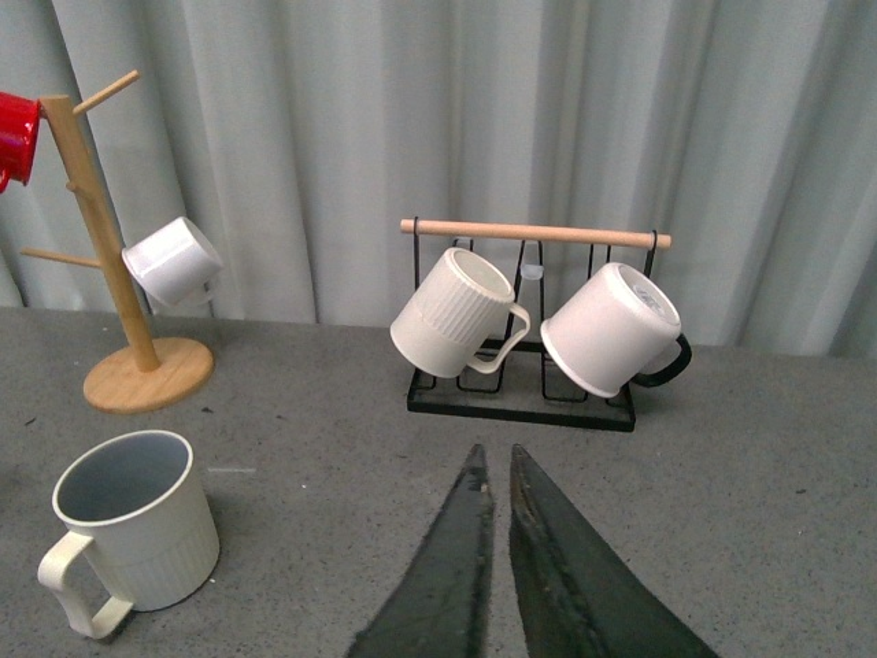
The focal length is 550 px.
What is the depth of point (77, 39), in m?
0.527
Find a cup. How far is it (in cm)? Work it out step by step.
Location: (162, 535)
Edges: (85, 453), (159, 607)
Size in pixels = sqrt((159 - 85)^2 + (607 - 453)^2) = 171 px
True size: about 11.4 cm
Distance from the camera = focal length * true size / size in pixels = 550 * 11.4 / 171 = 36.7 cm
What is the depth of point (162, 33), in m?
0.552
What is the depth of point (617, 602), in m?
0.063
